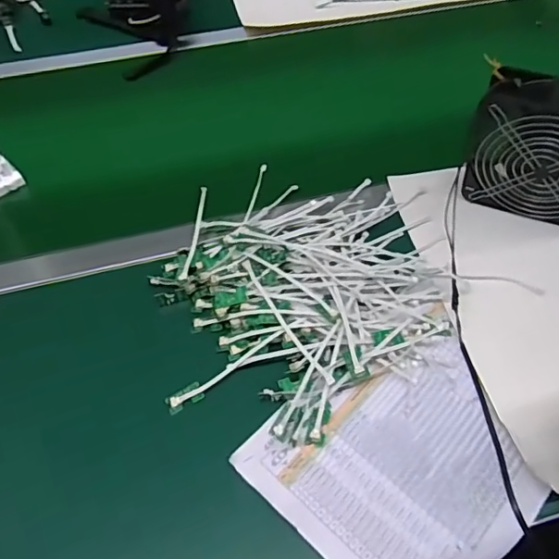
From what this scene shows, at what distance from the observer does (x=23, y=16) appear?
3.070ft

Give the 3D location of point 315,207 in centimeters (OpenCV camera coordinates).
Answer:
(4.3, -8.1, 58.9)

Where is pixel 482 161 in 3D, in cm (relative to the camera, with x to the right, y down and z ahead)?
(22.0, -12.7, 54.0)

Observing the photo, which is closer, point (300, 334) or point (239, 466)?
point (239, 466)

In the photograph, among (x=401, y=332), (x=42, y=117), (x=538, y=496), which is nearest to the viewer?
(x=538, y=496)

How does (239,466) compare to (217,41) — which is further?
(217,41)

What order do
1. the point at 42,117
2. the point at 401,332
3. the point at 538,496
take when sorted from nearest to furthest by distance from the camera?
the point at 538,496
the point at 401,332
the point at 42,117

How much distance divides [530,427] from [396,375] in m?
0.260

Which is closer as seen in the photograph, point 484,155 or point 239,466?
point 239,466

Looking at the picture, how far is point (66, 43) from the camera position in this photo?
885 mm

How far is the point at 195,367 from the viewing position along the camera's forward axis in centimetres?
55.3

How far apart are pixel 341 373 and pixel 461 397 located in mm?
108

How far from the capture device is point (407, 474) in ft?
1.385

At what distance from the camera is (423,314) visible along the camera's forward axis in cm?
50.6

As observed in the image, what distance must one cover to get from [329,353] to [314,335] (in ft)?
0.084

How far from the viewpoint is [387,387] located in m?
0.468

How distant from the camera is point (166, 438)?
53.4 centimetres

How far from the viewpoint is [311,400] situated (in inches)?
18.16

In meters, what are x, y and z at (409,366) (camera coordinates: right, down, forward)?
(0.121, 0.080, 0.474)

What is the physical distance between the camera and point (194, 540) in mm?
511

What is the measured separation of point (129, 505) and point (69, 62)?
2.242 feet

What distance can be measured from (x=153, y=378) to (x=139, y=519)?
0.126 metres
